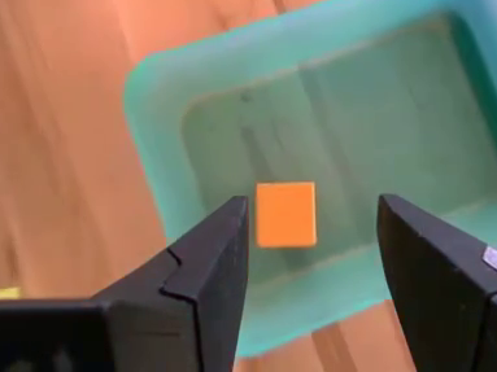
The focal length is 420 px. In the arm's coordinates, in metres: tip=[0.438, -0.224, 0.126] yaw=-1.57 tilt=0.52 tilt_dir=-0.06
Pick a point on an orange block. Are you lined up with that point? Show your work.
Orange block: at (286, 198)
Going straight down, the gripper lands at: (293, 211)
Error right in the image ≈ -0.003 m
Error up in the image ≈ 0.006 m
Image right, in the arm's axes = (cos(yaw), sin(yaw)) = (cos(-1.57), sin(-1.57)) = (0.001, -1.000)
Image up, in the arm's axes = (-sin(yaw), cos(yaw)) = (1.000, 0.001)
Move = error right × image right + error up × image up = -0.003 × (0.001, -1.000) + 0.006 × (1.000, 0.001) = (0.006, 0.003) m
Goal = tip + move = (0.438, -0.224) + (0.006, 0.003) = (0.444, -0.221) m
Distance to move = √(0.006² + 0.003²) = 0.007 m
Lined up (within 0.02 m)? 0.007 < 0.02, so yes
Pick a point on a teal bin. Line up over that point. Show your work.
Teal bin: at (395, 91)
Going straight down, the gripper lands at: (293, 211)
Error right in the image ≈ 0.062 m
Error up in the image ≈ 0.070 m
Image right, in the arm's axes = (cos(yaw), sin(yaw)) = (cos(-1.57), sin(-1.57)) = (0.001, -1.000)
Image up, in the arm's axes = (-sin(yaw), cos(yaw)) = (1.000, 0.001)
Move = error right × image right + error up × image up = 0.062 × (0.001, -1.000) + 0.070 × (1.000, 0.001) = (0.070, -0.062) m
Goal = tip + move = (0.438, -0.224) + (0.070, -0.062) = (0.508, -0.286) m
Distance to move = √(0.070² + (-0.062)²) = 0.094 m
Lined up to begin with (within 0.02 m)? 0.094 ≥ 0.02, so no
